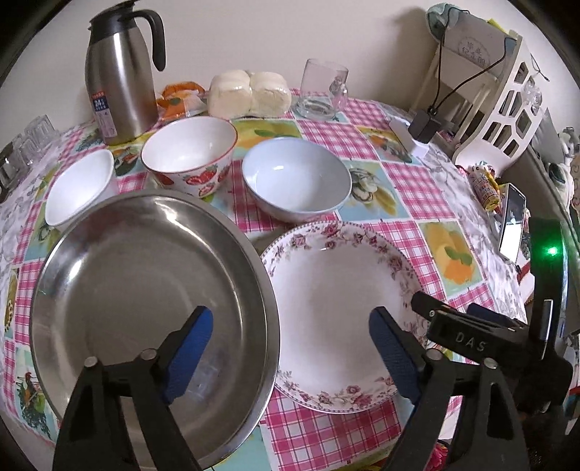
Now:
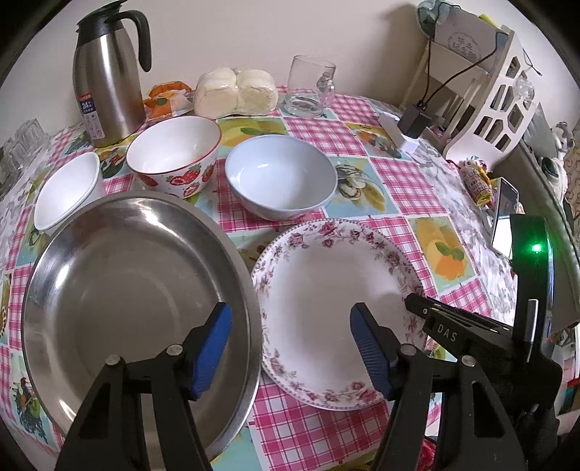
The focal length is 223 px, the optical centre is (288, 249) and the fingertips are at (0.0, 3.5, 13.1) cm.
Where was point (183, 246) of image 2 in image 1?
[200, 244]
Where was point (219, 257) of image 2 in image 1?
[236, 256]
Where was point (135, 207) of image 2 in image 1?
[151, 205]
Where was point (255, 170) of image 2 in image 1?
[271, 172]
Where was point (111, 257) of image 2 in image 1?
[125, 254]
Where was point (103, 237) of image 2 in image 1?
[117, 234]
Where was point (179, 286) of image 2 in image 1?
[195, 285]
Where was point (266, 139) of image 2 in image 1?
[282, 141]
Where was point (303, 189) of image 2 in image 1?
[318, 192]
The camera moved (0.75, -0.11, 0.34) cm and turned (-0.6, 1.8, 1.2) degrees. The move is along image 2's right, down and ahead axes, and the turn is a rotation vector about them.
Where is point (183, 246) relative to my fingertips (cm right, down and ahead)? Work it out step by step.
Match in image 1: (200, 244)
Lens distortion: small
Without the rotation = (200, 244) rotated by (0.6, -1.8, -1.2) degrees = (192, 244)
Disparity in x = 192 − 183 = 9 px, too small to triangulate
Depth by eye ≈ 17.2 cm
Right of the camera ≈ -8.8 cm
Down from the camera ≈ -0.3 cm
From the fingertips = (right, down, depth) − fingertips = (-8.8, -0.3, 17.2) − (0.0, 3.5, 13.1) = (-8.8, -3.8, 4.1) cm
Between the fingers? no
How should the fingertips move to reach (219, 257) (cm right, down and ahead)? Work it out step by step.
Match in image 1: (236, 256)
Lens distortion: too large to triangulate
Depth by eye ≈ 15.7 cm
Right of the camera ≈ -5.1 cm
Down from the camera ≈ 0.6 cm
From the fingertips = (right, down, depth) − fingertips = (-5.1, 0.6, 15.7) − (0.0, 3.5, 13.1) = (-5.1, -2.9, 2.6) cm
Between the fingers? no
